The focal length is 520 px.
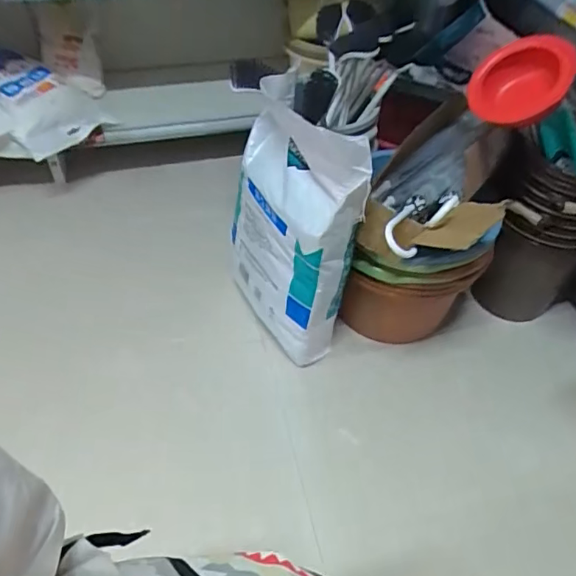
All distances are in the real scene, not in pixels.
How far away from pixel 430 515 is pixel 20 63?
5.947 feet

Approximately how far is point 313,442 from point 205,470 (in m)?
0.285

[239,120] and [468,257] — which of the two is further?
[239,120]

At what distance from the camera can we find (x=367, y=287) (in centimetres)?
111.8

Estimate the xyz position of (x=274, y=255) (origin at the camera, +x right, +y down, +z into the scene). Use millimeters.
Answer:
(-28, -67, 1089)

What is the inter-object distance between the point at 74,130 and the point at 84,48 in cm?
45.3

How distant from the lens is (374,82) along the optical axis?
1325mm

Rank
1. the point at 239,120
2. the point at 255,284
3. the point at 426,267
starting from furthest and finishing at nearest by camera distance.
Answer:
1. the point at 239,120
2. the point at 255,284
3. the point at 426,267

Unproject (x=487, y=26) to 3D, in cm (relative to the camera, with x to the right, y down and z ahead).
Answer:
(35.8, -46.7, 93.2)

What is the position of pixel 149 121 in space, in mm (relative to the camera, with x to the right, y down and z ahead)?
(-437, -526, 1650)

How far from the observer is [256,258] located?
3.852ft

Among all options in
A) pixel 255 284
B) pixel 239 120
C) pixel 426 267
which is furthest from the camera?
pixel 239 120

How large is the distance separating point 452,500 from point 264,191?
0.811 metres

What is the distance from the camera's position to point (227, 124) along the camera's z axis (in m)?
1.670

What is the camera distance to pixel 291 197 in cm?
105.4

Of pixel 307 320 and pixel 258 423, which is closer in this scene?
pixel 307 320

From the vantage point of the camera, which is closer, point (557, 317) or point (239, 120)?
point (557, 317)

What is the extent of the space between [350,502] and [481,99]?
0.910 meters

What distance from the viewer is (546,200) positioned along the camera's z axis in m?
1.113

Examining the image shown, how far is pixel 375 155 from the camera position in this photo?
1.258m

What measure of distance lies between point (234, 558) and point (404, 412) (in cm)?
82.0

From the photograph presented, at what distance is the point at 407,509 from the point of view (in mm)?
1190

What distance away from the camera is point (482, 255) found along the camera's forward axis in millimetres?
1066
